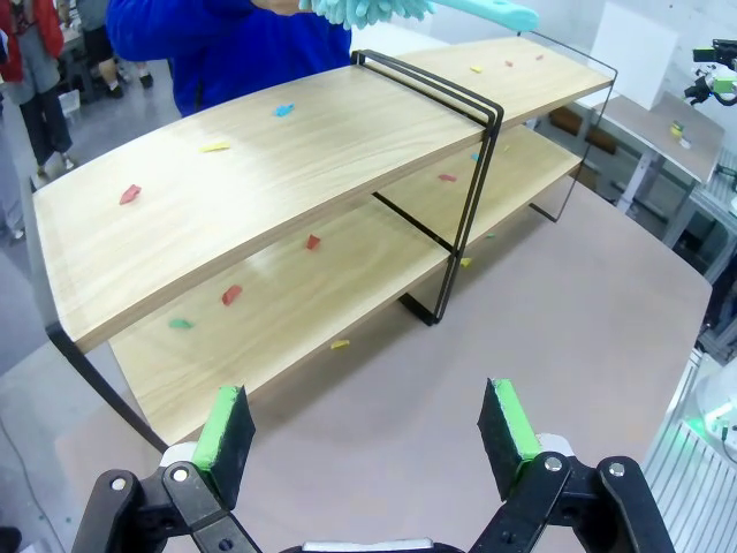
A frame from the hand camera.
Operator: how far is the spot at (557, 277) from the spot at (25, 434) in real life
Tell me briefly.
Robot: Around 1.903 m.
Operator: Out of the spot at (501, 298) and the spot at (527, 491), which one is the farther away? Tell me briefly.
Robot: The more distant is the spot at (501, 298).
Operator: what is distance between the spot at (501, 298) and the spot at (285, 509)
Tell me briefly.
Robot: Estimated: 0.475 m.
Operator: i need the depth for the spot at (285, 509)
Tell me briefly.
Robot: It's roughly 0.453 m from the lens.
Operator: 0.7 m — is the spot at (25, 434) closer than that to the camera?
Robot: nope
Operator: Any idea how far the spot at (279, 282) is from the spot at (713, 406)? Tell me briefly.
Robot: Looks like 0.904 m.
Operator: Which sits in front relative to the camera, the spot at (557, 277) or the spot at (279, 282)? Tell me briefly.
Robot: The nearer one is the spot at (279, 282).
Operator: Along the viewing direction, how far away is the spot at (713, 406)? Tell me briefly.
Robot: Roughly 0.652 m from the viewpoint.
